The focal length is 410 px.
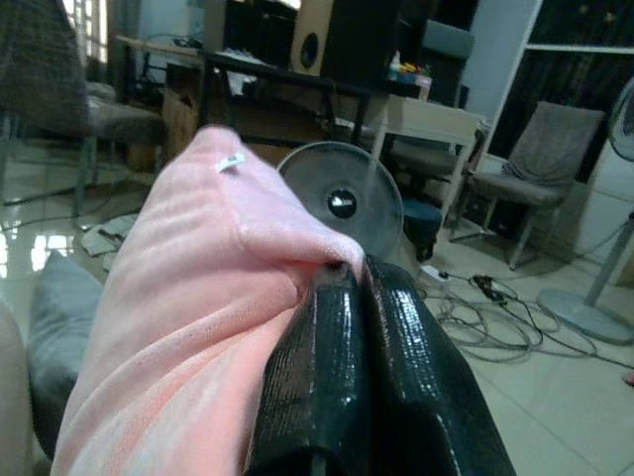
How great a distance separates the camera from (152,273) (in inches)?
5.47

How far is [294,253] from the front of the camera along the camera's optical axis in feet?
0.337

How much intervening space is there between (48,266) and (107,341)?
0.592 meters

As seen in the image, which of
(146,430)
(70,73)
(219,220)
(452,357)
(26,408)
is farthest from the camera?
(70,73)

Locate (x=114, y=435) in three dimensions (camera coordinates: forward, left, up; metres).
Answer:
(0.093, 0.047, -0.045)

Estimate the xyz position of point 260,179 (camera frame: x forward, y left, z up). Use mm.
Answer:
(214, 31, 31)

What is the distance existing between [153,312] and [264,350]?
0.059 m

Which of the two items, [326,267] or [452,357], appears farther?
[326,267]

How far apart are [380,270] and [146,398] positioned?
63 mm

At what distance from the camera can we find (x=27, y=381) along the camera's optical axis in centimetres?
45.9

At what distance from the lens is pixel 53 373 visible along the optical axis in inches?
18.28

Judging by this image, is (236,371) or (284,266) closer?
(236,371)

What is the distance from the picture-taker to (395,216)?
1.270 m

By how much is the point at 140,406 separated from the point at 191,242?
5.3 centimetres

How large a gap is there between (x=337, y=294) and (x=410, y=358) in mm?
19

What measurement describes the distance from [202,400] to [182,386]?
0.70 inches

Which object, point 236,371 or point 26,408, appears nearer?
point 236,371

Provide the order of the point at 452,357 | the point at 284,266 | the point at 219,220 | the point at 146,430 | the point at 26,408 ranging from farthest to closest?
the point at 26,408, the point at 219,220, the point at 284,266, the point at 146,430, the point at 452,357

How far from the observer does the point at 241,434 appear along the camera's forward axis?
0.067 m

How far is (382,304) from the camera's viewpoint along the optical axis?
0.073 m

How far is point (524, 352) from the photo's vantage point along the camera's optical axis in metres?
1.266

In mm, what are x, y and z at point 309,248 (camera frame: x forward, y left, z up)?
(100, 2, -2)

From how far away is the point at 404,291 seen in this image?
76mm
